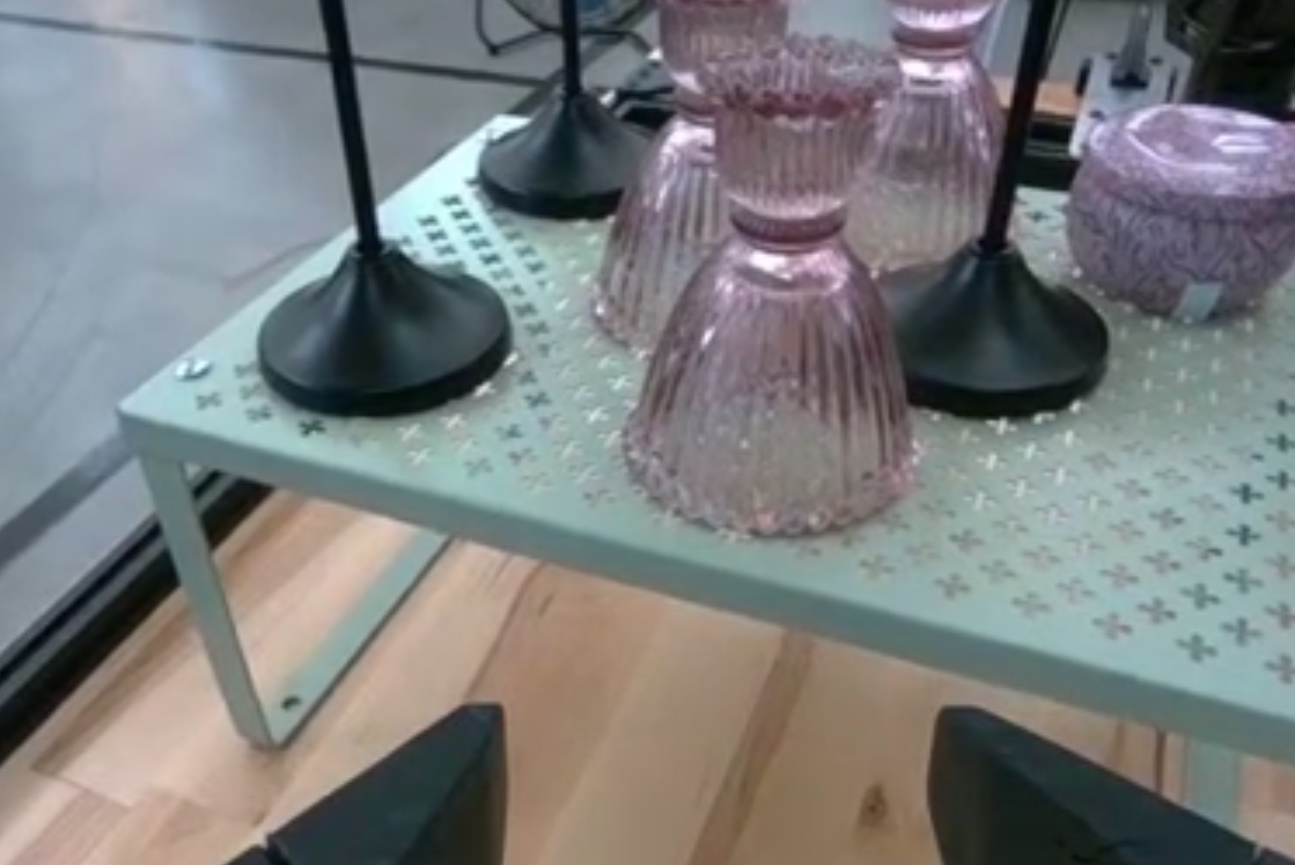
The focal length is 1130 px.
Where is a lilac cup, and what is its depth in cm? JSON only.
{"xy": [1202, 178], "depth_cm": 29.2}
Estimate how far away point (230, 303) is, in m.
2.306
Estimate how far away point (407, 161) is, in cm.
281.9
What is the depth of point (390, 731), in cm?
38.6
